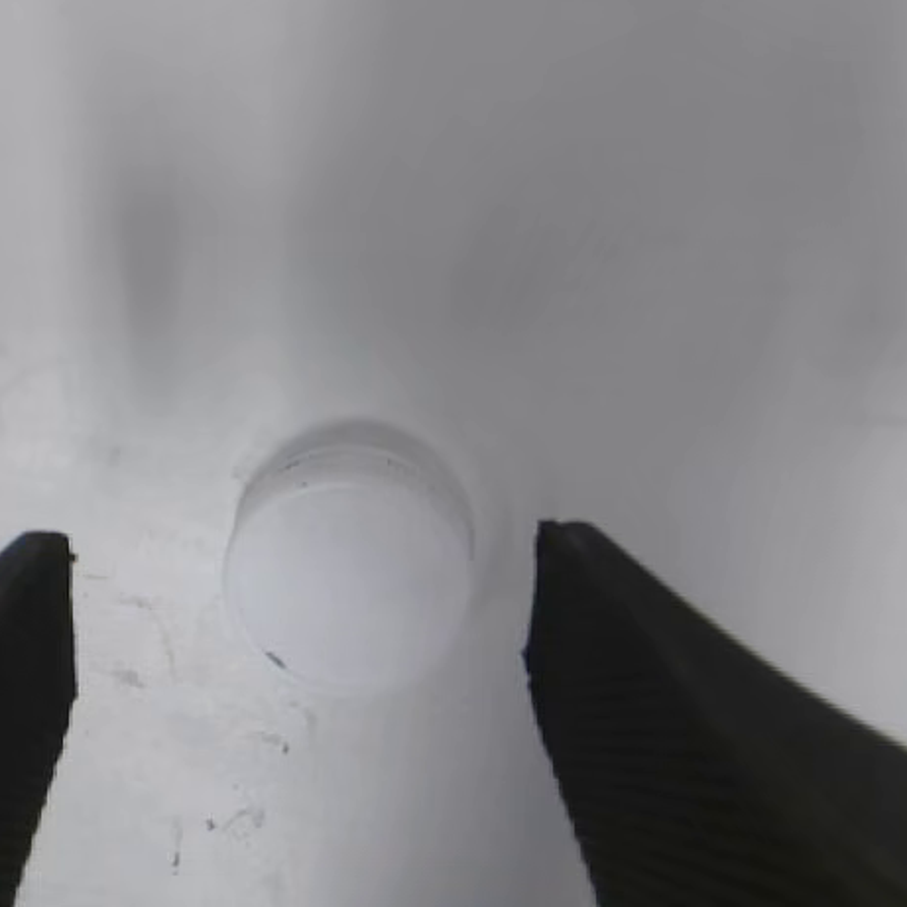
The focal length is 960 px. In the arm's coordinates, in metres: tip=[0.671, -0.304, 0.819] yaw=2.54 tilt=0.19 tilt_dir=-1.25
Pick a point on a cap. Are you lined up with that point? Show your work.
Cap: at (349, 549)
Going straight down, the gripper lands at: (332, 494)
Gap right in the picture: about 0.003 m
Gap up in the picture: about -0.009 m
Picture right, in the arm's axes = (cos(yaw), sin(yaw)) = (cos(2.54), sin(2.54)) = (-0.824, 0.566)
Picture up, in the arm's axes = (-sin(yaw), cos(yaw)) = (-0.566, -0.824)
Move = gap right * picture right + gap up * picture up = 0.003 * (-0.824, 0.566) + (-0.009) * (-0.566, -0.824) = (0.003, 0.009) m
Goal = tip + move = (0.671, -0.304) + (0.003, 0.009) = (0.674, -0.295) m
Distance to move = sqrt(0.003^2 + 0.009^2) = 0.009 m
Lined up (within 0.02 m)? 0.009 < 0.02, so yes
